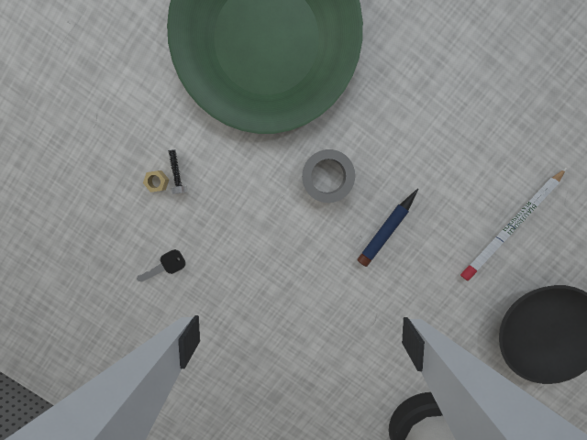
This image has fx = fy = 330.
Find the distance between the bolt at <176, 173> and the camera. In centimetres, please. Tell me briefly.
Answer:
Around 31.6 centimetres.
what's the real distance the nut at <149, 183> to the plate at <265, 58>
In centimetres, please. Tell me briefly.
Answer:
About 16.2 centimetres apart.
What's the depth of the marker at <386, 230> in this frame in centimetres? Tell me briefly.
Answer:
That's 31.8 centimetres.
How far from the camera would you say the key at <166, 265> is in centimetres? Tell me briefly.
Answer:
Around 33.7 centimetres.
